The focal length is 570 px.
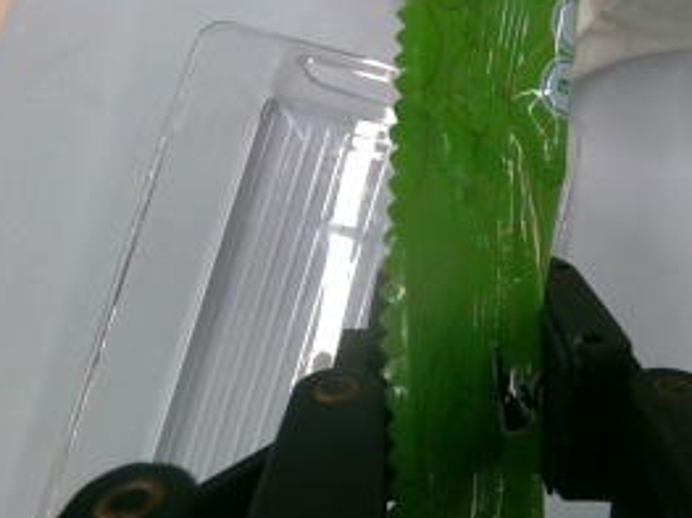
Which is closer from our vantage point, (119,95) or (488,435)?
(488,435)

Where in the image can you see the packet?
[472, 251]

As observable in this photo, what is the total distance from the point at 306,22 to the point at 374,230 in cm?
11.8

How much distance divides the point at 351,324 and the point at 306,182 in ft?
0.248

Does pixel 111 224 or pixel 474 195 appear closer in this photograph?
pixel 474 195

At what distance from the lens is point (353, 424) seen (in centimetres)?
6.6

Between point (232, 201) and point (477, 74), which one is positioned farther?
point (232, 201)

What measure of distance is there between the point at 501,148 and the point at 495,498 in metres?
0.052

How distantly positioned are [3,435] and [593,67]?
34.9cm

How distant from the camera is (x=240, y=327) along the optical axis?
291 mm

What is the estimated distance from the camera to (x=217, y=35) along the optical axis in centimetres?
31.3

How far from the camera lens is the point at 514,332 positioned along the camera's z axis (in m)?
0.083

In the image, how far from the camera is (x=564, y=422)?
0.076m

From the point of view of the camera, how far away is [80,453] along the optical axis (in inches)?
11.66

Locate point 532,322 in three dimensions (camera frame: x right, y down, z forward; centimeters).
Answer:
(2.9, 1.0, 8.6)

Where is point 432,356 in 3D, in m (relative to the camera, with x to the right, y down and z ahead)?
(0.012, 0.013, 0.075)

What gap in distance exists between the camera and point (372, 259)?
0.288 metres

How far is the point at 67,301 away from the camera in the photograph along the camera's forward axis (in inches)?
12.13
